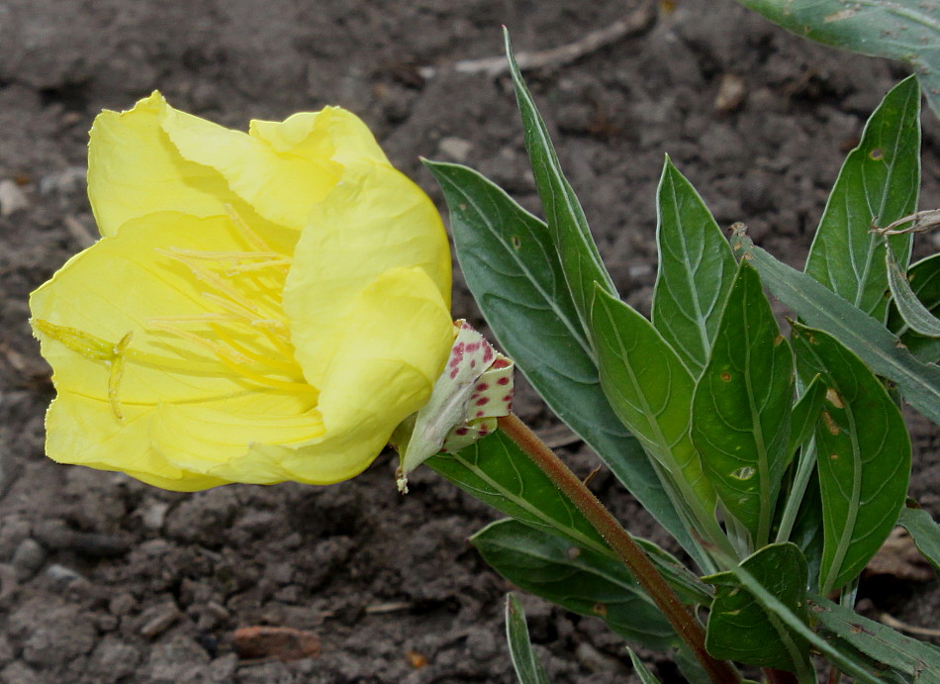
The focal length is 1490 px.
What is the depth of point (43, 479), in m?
0.382
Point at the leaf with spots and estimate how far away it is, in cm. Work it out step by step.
Location: (745, 408)
Edge pixels: (745, 261), (751, 546)
Size in the image = sqrt((751 - 745)^2 + (546 - 261)^2) = 285 px
True size ≈ 4.7 cm
Distance = focal length * true size / size in the image = 1490 * 4.7 / 285 = 24.6 cm
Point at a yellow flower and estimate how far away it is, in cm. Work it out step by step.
Location: (243, 301)
Edge pixels: (56, 384), (439, 218)
Size in the image = sqrt((439 - 56)^2 + (384 - 218)^2) = 417 px
True size ≈ 6.9 cm
Distance = focal length * true size / size in the image = 1490 * 6.9 / 417 = 24.7 cm
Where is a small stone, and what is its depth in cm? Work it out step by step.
Location: (275, 642)
Edge pixels: (232, 640), (319, 645)
Size in the image = sqrt((319 - 232)^2 + (645 - 640)^2) = 87 px
True size ≈ 2.0 cm
Distance = focal length * true size / size in the image = 1490 * 2.0 / 87 = 34.3 cm
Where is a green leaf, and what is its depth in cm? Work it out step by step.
Location: (544, 325)
Edge pixels: (446, 164), (693, 553)
Size in the image = sqrt((693 - 446)^2 + (553 - 164)^2) = 461 px
True size ≈ 9.3 cm
Distance = focal length * true size / size in the image = 1490 * 9.3 / 461 = 30.1 cm
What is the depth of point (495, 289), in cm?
29.9
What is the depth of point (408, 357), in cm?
22.7
